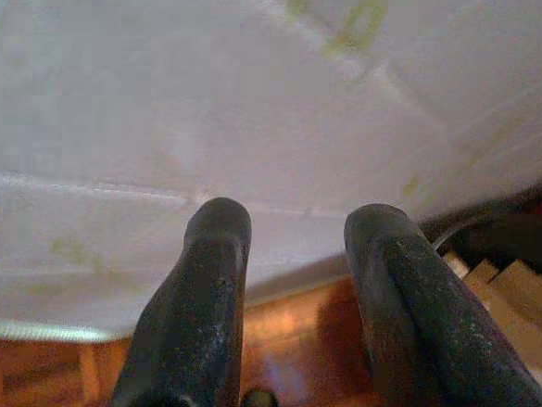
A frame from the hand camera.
Of pixel (426, 248) and pixel (286, 397), which is a longer way from the camera?
Answer: Pixel (286, 397).
Of pixel (364, 214) and pixel (411, 364), which is a longer way from the camera?
Answer: Pixel (364, 214).
How much distance separates the camera from pixel (497, 354)? No need to be exact.
Answer: Approximately 2 in.
Give me the depth of pixel (203, 250). No need to be exact.
Answer: Approximately 3 in.
I need the actual distance from pixel (497, 354) to pixel (426, 248), not the on-screen one. No need to be exact.
Answer: Approximately 1 in.
